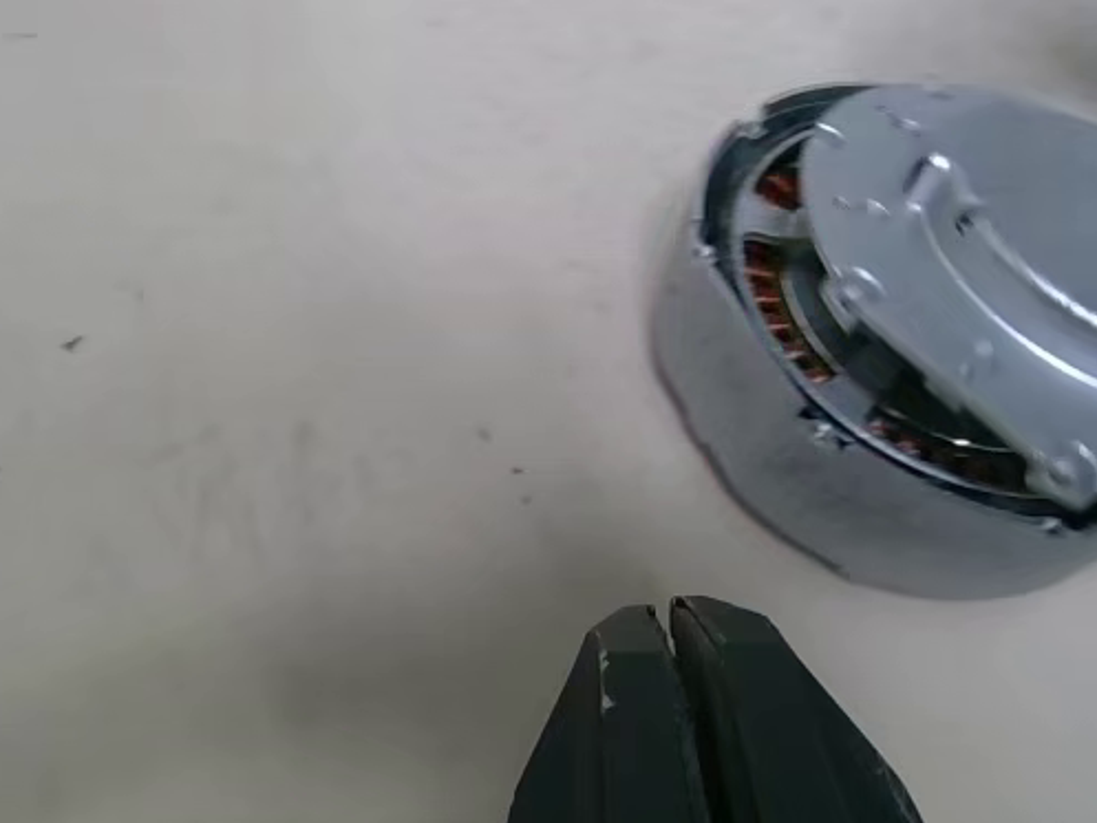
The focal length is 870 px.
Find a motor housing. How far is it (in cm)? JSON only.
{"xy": [831, 471], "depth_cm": 12.7}
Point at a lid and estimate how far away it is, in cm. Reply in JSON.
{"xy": [1064, 298], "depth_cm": 11.9}
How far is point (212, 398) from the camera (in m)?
0.127
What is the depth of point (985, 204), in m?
0.127
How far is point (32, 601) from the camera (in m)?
0.108
